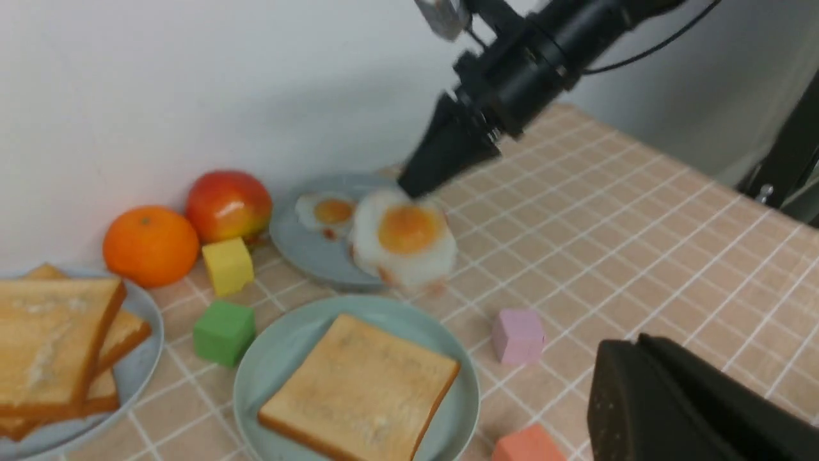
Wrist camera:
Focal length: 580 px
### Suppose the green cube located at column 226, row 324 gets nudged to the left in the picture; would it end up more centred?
No

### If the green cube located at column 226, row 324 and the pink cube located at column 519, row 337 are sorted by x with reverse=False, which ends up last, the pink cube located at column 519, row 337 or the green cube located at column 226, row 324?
The pink cube

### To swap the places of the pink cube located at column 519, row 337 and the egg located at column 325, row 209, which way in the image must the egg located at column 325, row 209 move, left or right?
Right

